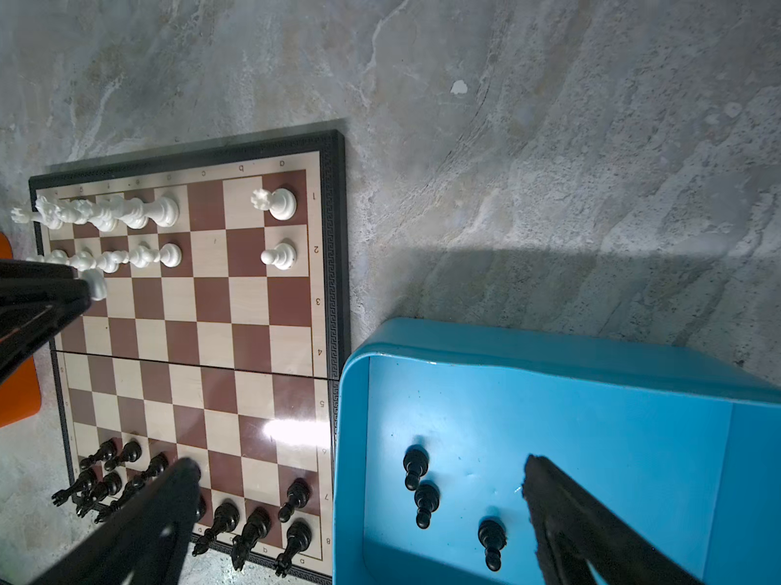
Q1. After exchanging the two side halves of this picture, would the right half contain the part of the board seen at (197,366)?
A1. yes

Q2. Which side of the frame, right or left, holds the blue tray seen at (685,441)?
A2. right

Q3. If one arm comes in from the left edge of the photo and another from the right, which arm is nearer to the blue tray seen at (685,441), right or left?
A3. right

